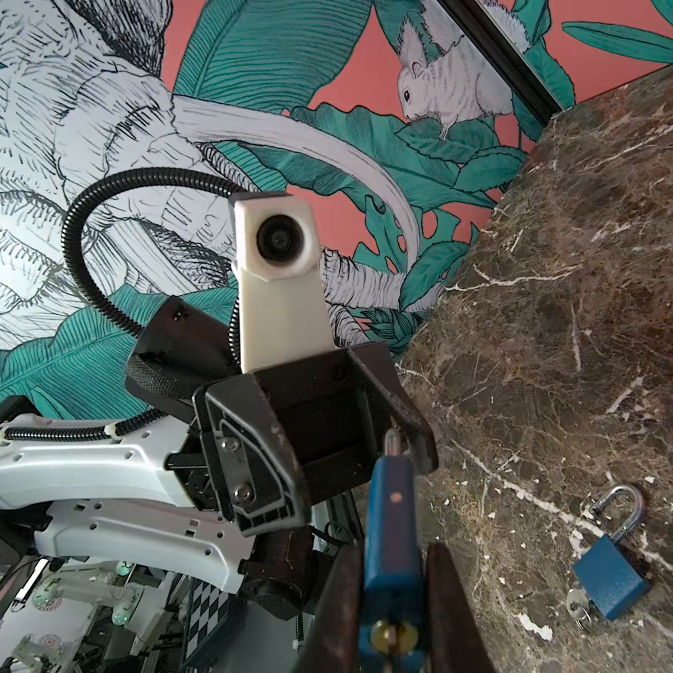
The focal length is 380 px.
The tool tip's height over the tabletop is 234 mm.
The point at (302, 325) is 262 mm above the tabletop.
